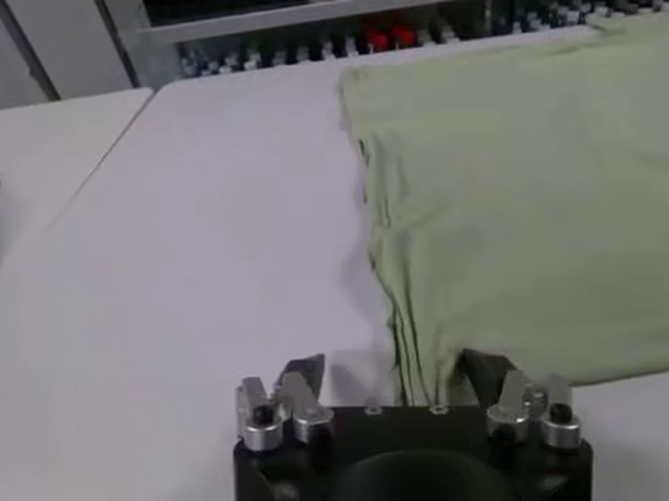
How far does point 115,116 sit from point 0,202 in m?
0.180

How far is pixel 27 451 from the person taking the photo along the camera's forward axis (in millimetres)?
243

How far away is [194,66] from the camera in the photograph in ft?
4.748

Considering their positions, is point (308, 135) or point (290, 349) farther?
point (308, 135)

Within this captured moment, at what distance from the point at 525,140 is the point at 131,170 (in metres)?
0.377

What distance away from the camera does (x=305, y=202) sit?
377mm

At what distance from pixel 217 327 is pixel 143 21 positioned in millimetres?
1235

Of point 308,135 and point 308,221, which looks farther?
point 308,135

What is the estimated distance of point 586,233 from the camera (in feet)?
0.950

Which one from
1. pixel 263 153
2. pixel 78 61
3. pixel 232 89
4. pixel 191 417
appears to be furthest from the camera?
pixel 78 61

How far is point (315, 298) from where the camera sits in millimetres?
292

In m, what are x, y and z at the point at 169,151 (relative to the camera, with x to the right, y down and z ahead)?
(-0.170, -0.102, 0.482)

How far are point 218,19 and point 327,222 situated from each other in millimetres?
1073

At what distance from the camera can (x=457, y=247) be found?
0.297 m

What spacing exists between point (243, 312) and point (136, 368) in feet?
0.225

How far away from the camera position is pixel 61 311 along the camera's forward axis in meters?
0.320

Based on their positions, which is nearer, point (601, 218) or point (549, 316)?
point (549, 316)

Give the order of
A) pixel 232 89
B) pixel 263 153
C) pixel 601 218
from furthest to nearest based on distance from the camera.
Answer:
pixel 232 89 > pixel 263 153 > pixel 601 218

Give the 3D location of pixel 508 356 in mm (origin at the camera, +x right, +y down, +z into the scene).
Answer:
(97, 59, 242)

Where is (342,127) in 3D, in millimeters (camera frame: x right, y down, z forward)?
(9, -128, 469)

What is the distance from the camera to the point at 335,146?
43.9 centimetres

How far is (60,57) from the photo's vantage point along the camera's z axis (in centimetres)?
187.0

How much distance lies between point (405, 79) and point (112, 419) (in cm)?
45.3
